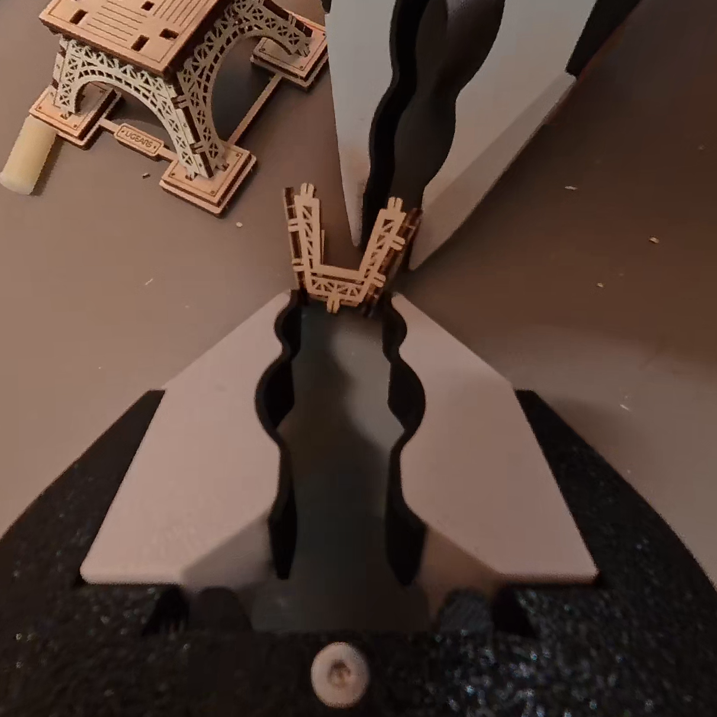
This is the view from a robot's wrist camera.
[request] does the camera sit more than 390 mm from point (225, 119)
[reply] no
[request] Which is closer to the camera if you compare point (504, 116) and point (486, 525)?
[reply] That would be point (486, 525).
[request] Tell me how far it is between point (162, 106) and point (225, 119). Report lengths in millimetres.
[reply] Around 30 mm.
